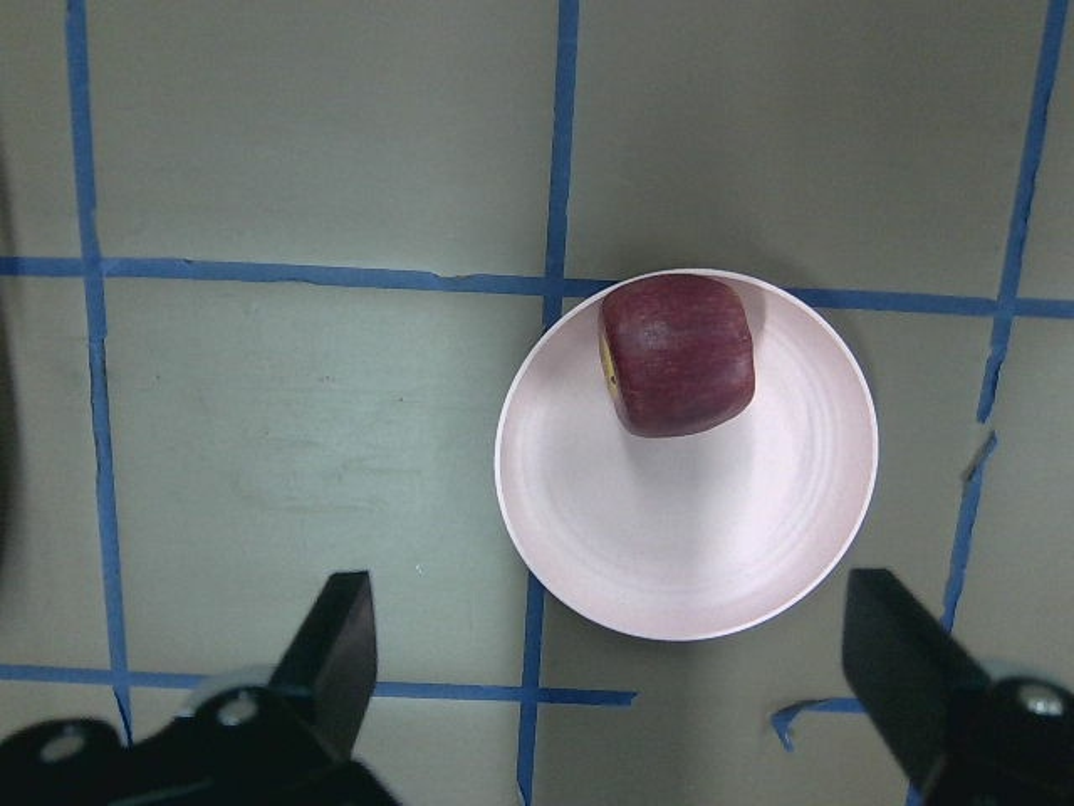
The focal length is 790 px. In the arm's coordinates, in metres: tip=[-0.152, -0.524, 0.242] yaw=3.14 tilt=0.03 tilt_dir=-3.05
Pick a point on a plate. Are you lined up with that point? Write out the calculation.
Plate: pixel (673, 538)
Spot straight below the gripper: (567, 375)
Gap right in the image ≈ 0.058 m
Gap up in the image ≈ -0.095 m
Image right, in the arm's axes = (cos(yaw), sin(yaw)) = (cos(3.14), sin(3.14)) = (-1.000, 0.002)
Image up, in the arm's axes = (-sin(yaw), cos(yaw)) = (-0.002, -1.000)
Move = gap right × image right + gap up × image up = 0.058 × (-1.000, 0.002) + (-0.095) × (-0.002, -1.000) = (-0.058, 0.095) m
New position = tip + move = (-0.152, -0.524) + (-0.058, 0.095) = (-0.210, -0.429) m
Distance to move = √((-0.058)² + 0.095²) = 0.111 m
Lined up (within 0.02 m)? 0.111 ≥ 0.02, so no
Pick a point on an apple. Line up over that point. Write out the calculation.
Apple: pixel (677, 340)
Spot straight below the gripper: (567, 375)
Gap right in the image ≈ 0.046 m
Gap up in the image ≈ 0.026 m
Image right, in the arm's axes = (cos(yaw), sin(yaw)) = (cos(3.14), sin(3.14)) = (-1.000, 0.002)
Image up, in the arm's axes = (-sin(yaw), cos(yaw)) = (-0.002, -1.000)
Move = gap right × image right + gap up × image up = 0.046 × (-1.000, 0.002) + 0.026 × (-0.002, -1.000) = (-0.046, -0.026) m
New position = tip + move = (-0.152, -0.524) + (-0.046, -0.026) = (-0.198, -0.550) m
Distance to move = √((-0.046)² + (-0.026)²) = 0.053 m
Lined up already (within 0.02 m)? 0.053 ≥ 0.02, so no
